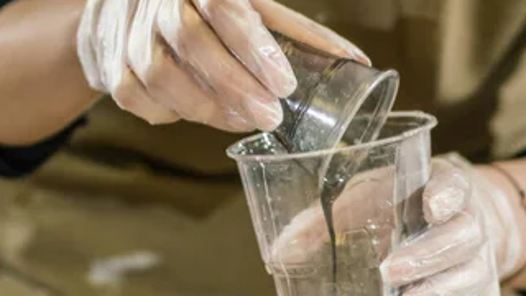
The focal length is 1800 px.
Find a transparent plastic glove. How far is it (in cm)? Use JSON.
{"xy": [193, 43], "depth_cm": 81.0}
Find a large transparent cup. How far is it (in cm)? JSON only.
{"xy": [347, 285], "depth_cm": 82.6}
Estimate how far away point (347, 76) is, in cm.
78.2
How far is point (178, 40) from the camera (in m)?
0.816
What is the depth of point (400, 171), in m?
0.814
